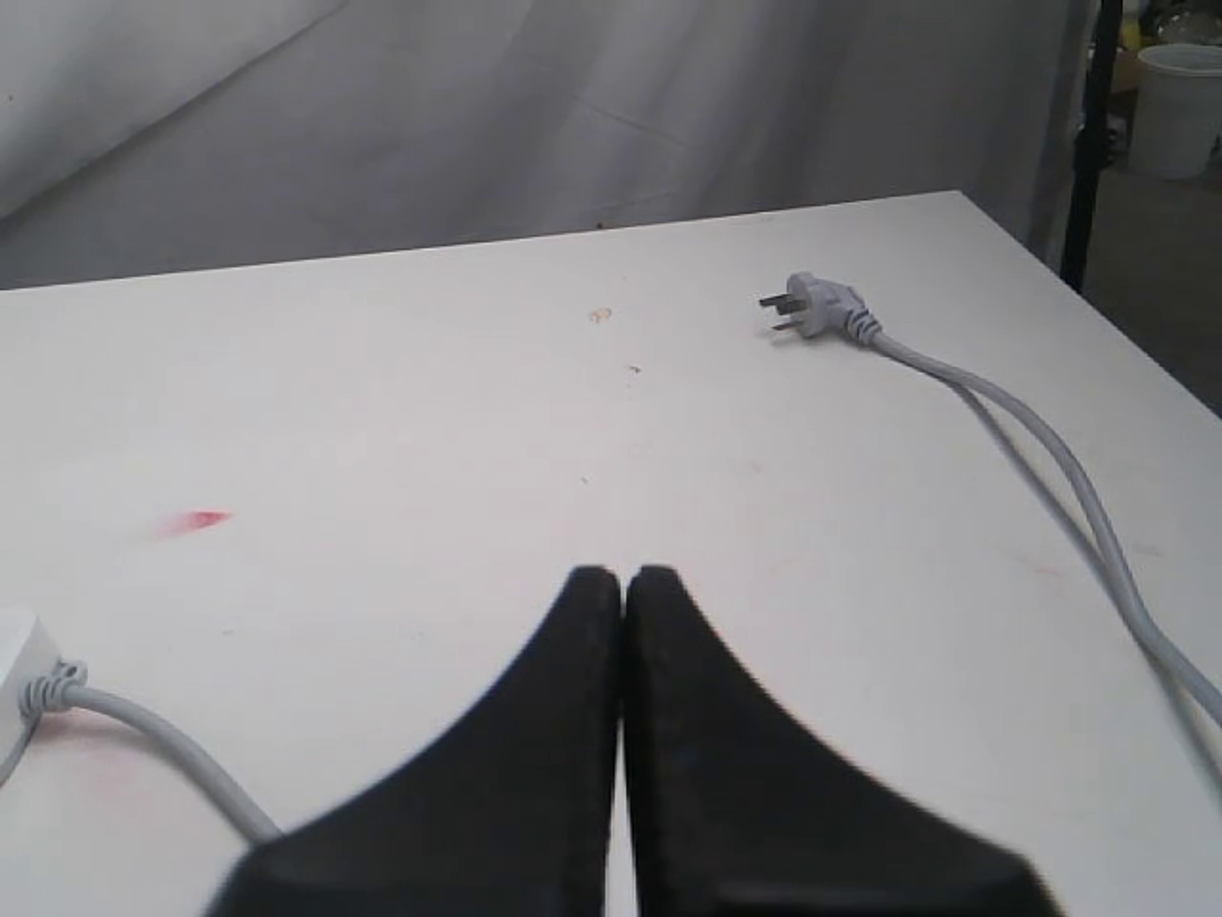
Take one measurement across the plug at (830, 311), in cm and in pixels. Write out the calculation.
Physical size ~ 5.9 cm
Endpoints: (773, 296), (879, 324)
Size in pixels = sqrt((879 - 773)**2 + (324 - 296)**2) = 110 px
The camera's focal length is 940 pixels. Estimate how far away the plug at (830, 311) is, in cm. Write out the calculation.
Distance = focal length * physical size / size in pixels = 940 * 5.9 / 110 = 50.4 cm
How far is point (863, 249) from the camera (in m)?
0.617
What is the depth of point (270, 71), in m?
0.851
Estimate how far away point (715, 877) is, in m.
0.053
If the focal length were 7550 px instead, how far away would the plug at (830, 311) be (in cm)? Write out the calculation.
Distance = focal length * physical size / size in pixels = 7550 * 5.9 / 110 = 405.0 cm
